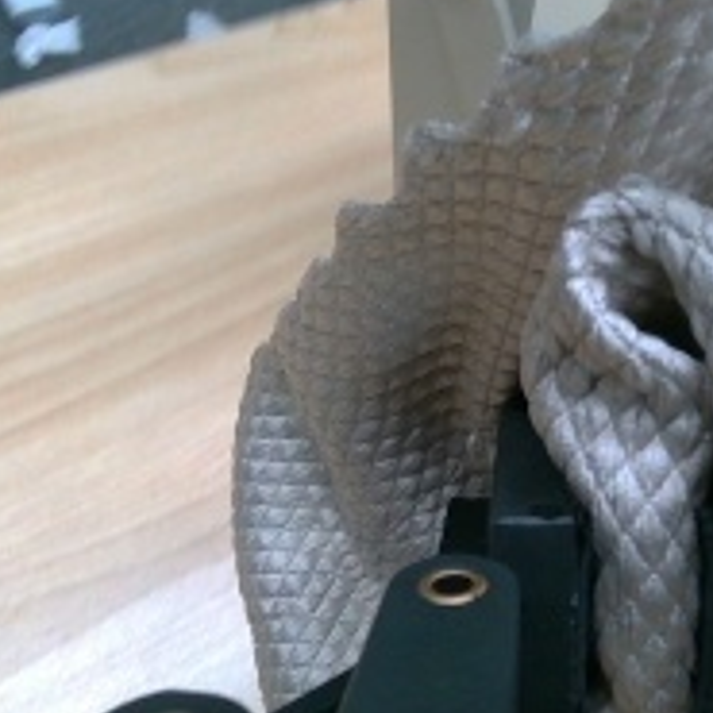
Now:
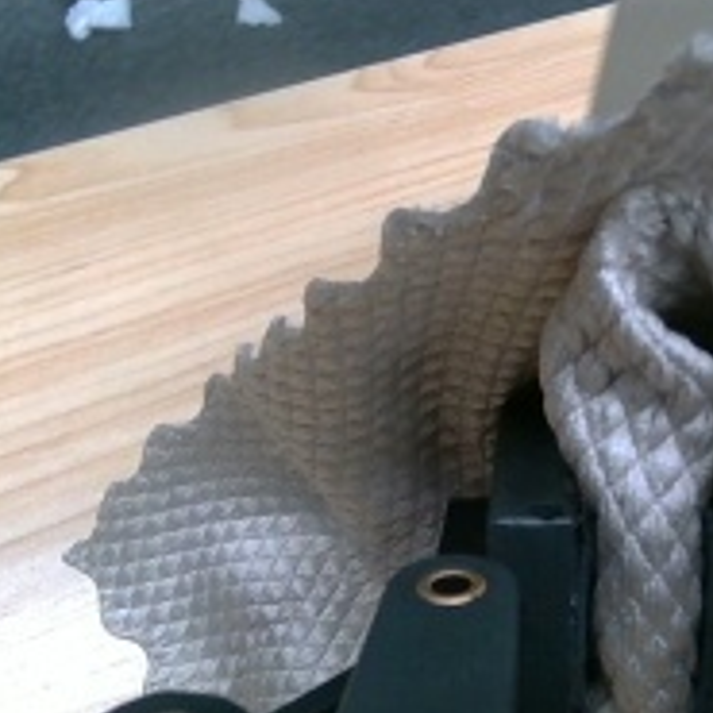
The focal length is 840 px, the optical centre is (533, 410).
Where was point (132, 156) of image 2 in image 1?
[60, 104]
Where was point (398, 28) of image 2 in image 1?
hidden
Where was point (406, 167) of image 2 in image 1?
[329, 101]
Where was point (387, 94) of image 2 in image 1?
[308, 37]
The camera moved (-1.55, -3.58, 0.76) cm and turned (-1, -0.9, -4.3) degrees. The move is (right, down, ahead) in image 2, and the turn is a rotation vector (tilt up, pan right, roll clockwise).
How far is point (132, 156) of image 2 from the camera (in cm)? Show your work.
In image 1: (60, 104)
Lens distortion: small
With the camera's turn undone = (60, 104) rotated by (1, 0.9, 4.3) degrees = (99, 56)
Shift in y = 56 − 156 = -100 px
Pixels from centre = 56 − 410 = -354 px
Depth = (focal length × move down − pixels from centre × move ahead) / shift = (840 × (-3.58) − (-354) × 0.76) / (-100) = (-3007.2 − (-269.04)) / (-100) = -2738.16 / (-100) = 27.4 cm
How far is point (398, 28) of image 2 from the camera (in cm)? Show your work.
In image 1: hidden, so can't triangulate
Depth ≈ 123.1 cm
